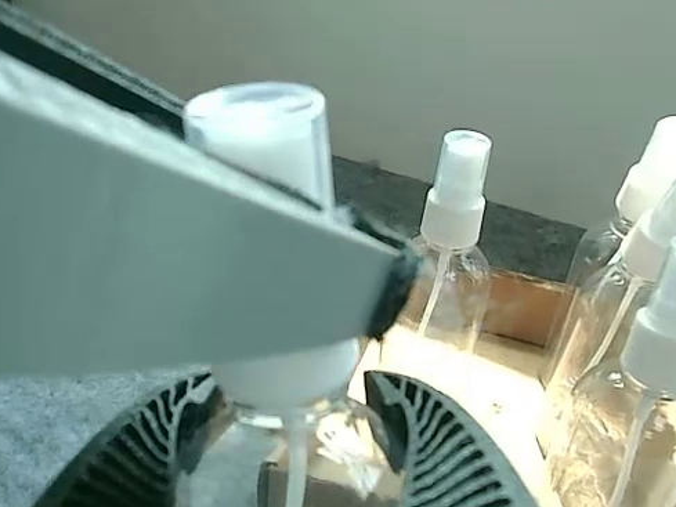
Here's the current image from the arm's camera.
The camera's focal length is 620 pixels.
Of pixel (11, 274) and pixel (501, 149), the lower depth value goes to pixel (11, 274).
The scene depth at pixel (426, 486) is 0.090 m.
The camera is separated from pixel (163, 0) by 0.570 m.
Between pixel (71, 451) and pixel (243, 469), the one closer to the camera is pixel (243, 469).
The estimated depth of pixel (380, 75) from the camera is 0.500 m.
The direct distance between pixel (71, 451) and pixel (501, 149) works out to 0.355 m.
